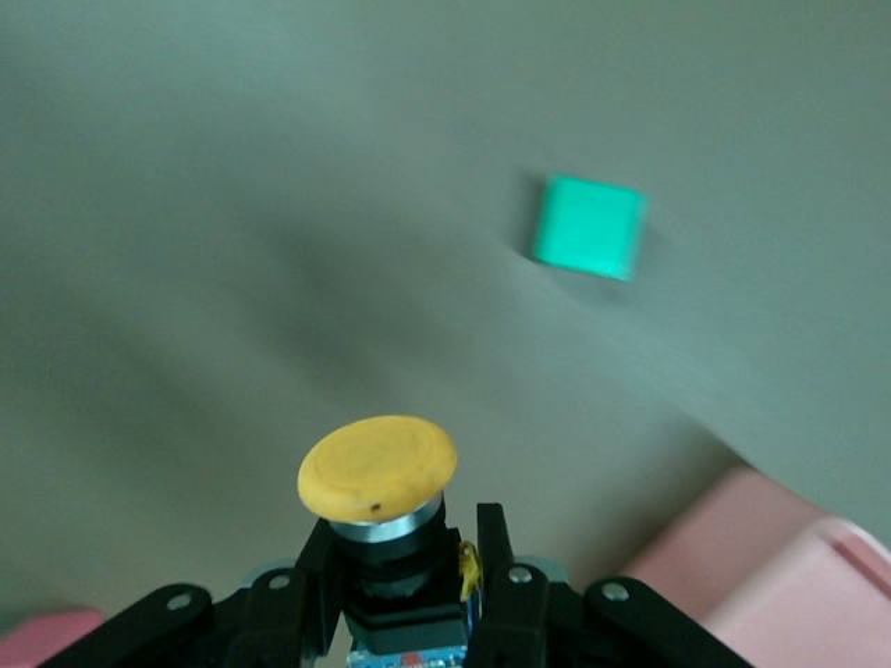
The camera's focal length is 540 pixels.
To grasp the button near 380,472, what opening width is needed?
40 millimetres
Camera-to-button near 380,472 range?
132 millimetres
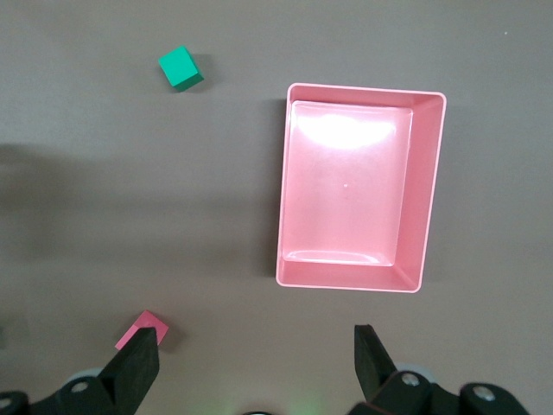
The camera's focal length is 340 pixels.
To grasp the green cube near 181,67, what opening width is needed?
52 millimetres
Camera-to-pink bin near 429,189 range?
541 millimetres
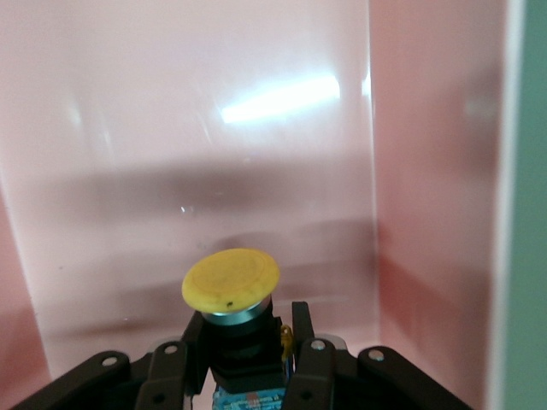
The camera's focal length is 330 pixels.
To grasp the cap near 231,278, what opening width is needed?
41 millimetres
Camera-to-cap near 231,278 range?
136 millimetres
